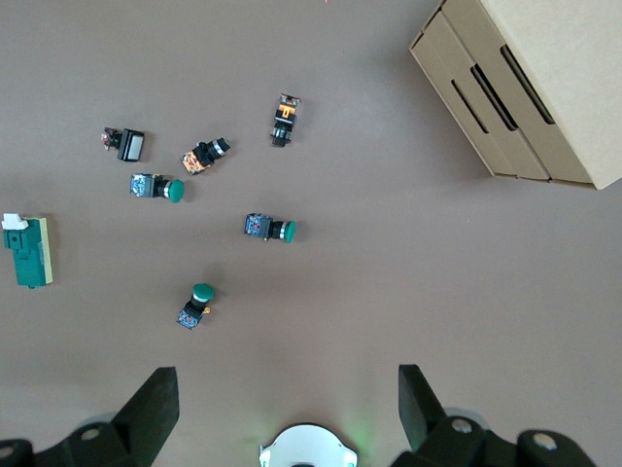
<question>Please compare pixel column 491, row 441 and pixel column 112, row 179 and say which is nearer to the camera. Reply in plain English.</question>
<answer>Closer: pixel column 491, row 441</answer>
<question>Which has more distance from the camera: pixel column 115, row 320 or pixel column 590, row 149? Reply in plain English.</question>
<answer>It would be pixel column 115, row 320.</answer>
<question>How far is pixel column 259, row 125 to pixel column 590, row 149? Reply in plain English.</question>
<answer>Just about 17.4 inches.</answer>
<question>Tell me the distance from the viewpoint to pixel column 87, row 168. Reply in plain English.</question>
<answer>Close to 25.2 inches.</answer>
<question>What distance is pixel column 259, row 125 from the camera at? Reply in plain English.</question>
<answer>23.9 inches, roughly.</answer>
